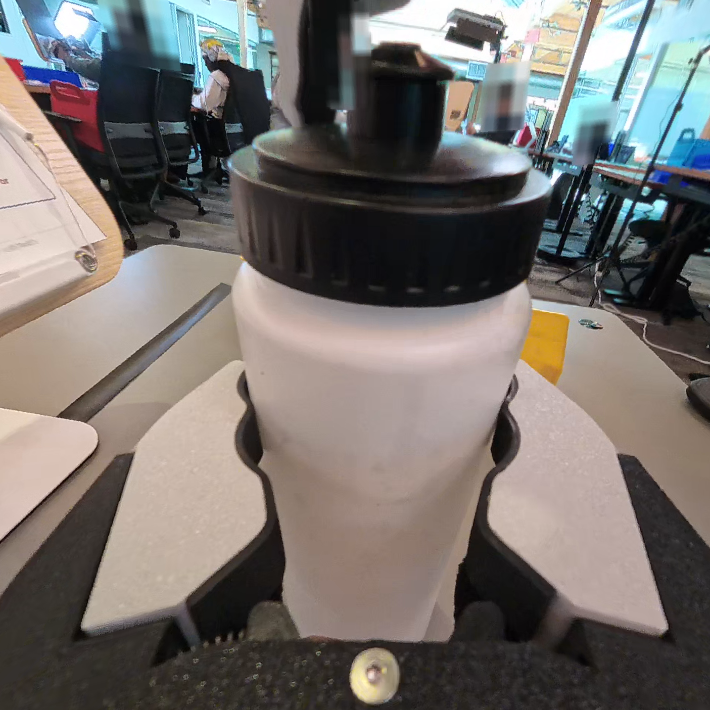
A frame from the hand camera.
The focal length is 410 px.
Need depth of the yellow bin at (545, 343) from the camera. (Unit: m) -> 0.343 m
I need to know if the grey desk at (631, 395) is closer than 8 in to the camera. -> No
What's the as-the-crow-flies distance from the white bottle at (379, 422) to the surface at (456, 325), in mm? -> 25 mm
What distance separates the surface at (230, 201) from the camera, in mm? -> 4106 mm
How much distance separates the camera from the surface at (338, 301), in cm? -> 7.6 cm
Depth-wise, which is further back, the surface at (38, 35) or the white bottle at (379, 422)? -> The surface at (38, 35)
